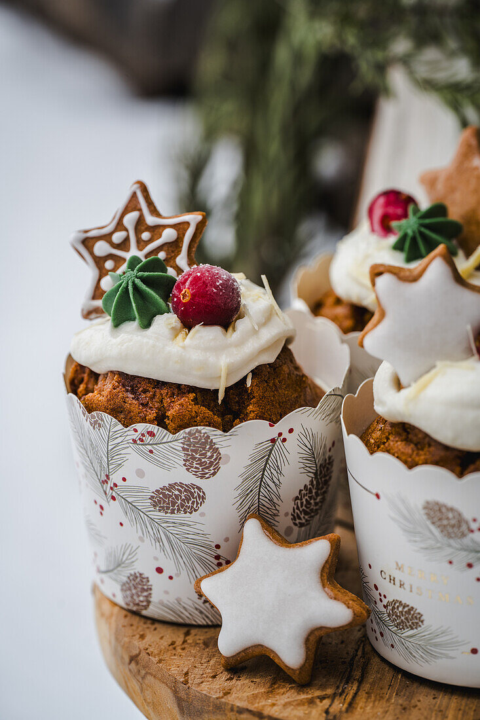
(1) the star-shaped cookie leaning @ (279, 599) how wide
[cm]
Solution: 3.9 cm.
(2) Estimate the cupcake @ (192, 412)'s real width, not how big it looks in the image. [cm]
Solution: 6.6 cm.
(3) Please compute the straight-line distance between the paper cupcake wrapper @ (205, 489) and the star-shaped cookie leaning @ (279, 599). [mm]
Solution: 31 mm.
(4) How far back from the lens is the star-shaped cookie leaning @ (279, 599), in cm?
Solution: 24.8 cm.
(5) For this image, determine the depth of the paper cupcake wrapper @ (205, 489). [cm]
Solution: 25.6 cm.
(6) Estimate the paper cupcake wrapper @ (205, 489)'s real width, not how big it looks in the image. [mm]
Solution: 73 mm.
